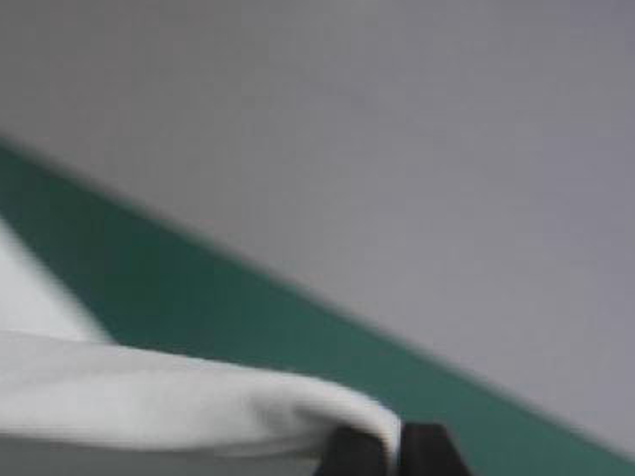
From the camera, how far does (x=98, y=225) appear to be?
2.534ft

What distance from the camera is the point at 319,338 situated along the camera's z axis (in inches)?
29.79

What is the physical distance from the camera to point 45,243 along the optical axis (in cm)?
74.1

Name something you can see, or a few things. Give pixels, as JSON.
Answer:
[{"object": "T-shirt", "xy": [89, 406]}]

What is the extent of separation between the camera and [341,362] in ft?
2.443

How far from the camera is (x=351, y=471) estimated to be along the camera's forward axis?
10.0cm

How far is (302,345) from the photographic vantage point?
746 millimetres

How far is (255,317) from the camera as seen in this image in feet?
2.467
